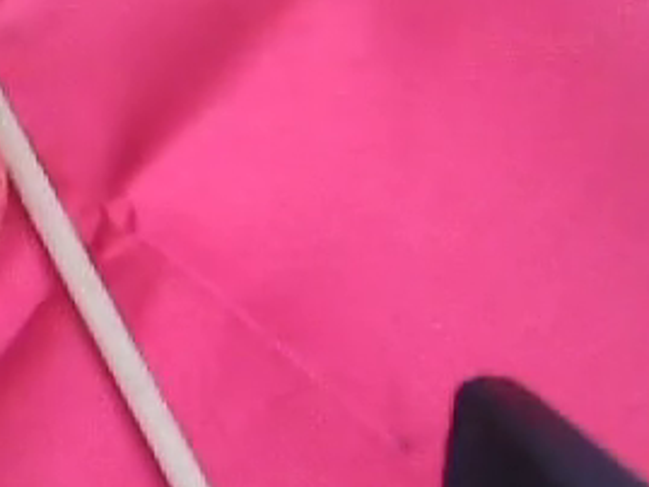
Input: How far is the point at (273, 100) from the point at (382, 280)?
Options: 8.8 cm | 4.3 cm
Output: 4.3 cm
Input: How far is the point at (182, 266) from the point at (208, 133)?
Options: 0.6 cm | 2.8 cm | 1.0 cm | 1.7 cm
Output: 2.8 cm
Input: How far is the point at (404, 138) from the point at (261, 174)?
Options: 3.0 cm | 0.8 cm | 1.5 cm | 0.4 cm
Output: 3.0 cm
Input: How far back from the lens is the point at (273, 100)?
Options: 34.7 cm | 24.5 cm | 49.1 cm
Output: 24.5 cm
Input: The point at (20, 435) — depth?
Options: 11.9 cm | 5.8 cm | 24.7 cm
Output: 24.7 cm
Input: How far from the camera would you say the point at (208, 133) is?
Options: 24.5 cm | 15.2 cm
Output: 24.5 cm
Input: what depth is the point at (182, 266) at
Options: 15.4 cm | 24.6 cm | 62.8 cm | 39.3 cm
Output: 24.6 cm
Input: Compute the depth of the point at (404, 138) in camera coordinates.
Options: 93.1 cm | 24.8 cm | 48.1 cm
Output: 24.8 cm
